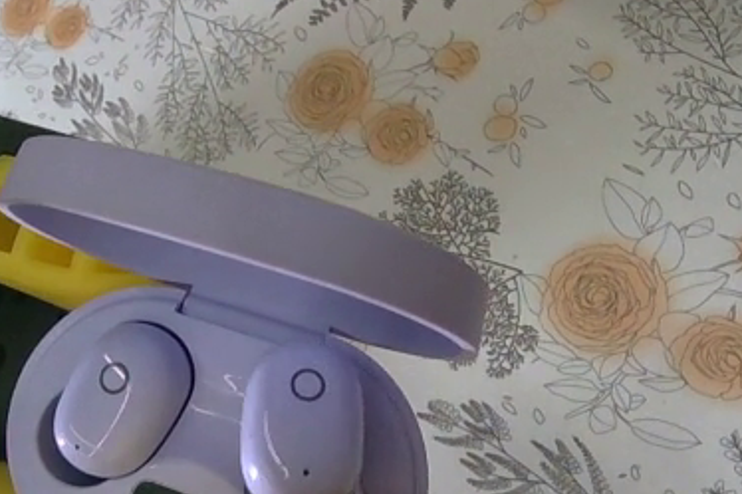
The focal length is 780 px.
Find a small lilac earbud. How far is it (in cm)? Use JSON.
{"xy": [302, 401], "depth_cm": 9.4}
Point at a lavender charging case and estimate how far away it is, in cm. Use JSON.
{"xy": [245, 237], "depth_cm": 7.4}
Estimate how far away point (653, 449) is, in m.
0.25
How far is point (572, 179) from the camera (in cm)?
28.7
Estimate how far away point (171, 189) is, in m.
0.08
